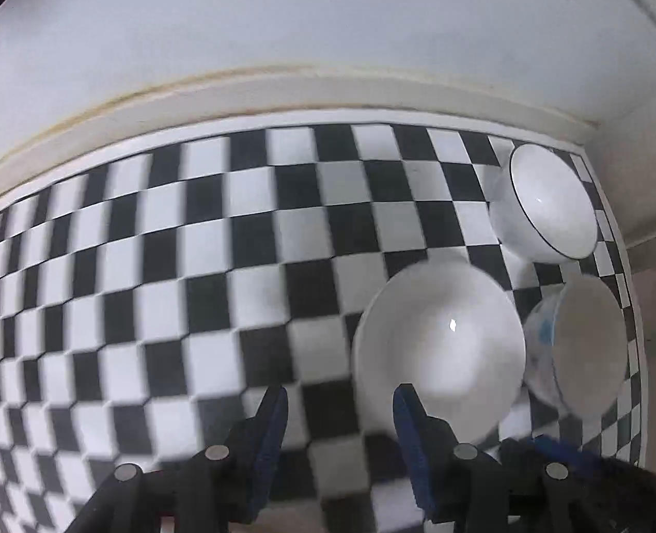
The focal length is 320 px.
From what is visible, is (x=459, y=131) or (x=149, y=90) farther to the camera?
(x=459, y=131)

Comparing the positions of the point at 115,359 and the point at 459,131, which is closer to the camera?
the point at 115,359

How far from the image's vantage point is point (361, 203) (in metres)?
0.23

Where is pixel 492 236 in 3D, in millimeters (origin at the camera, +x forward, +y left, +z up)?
(231, -132, 28)

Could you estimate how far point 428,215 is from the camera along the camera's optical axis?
22.9 cm

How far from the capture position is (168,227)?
0.20m

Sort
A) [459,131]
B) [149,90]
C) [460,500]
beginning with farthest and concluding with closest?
1. [459,131]
2. [149,90]
3. [460,500]

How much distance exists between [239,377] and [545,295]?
0.25 m

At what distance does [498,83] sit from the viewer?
23.8cm

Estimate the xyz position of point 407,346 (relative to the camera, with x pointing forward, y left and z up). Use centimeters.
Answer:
(19.3, -5.1, -5.1)

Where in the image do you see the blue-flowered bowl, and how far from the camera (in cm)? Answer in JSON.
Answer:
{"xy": [585, 345], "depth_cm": 15.7}

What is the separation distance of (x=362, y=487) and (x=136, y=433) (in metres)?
0.15

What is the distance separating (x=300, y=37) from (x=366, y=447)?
0.965 ft

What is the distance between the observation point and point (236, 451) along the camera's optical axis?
0.230 feet

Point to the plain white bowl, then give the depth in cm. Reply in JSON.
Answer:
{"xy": [440, 340], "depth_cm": 19.8}

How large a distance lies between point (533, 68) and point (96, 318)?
1.400ft

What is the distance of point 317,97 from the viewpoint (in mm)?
245

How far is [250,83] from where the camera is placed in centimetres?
22.4

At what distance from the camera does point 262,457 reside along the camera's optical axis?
71 millimetres

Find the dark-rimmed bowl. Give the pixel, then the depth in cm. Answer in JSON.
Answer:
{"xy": [549, 200], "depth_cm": 25.0}
